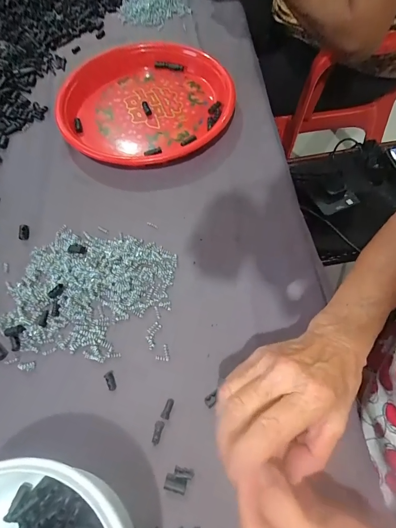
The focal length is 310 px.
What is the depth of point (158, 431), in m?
0.283
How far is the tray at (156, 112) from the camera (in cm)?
45.8
